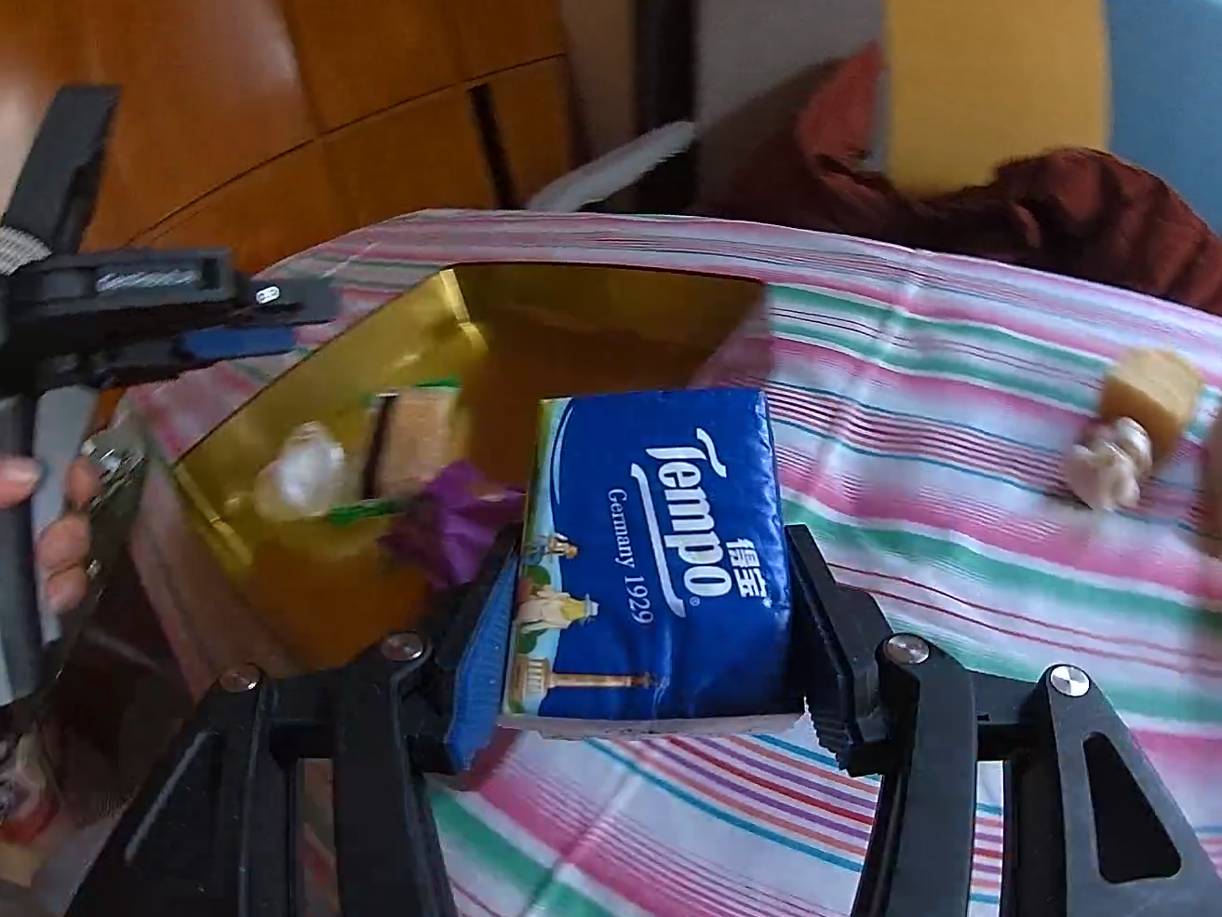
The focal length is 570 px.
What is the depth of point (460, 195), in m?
1.187
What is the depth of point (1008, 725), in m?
0.061
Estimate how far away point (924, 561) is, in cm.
20.6
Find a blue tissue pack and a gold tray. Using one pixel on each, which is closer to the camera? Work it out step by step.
Blue tissue pack: pixel (653, 578), depth ~ 9.8 cm
Gold tray: pixel (524, 334), depth ~ 41.6 cm
Comparison: 9.8 < 41.6
Closer: blue tissue pack
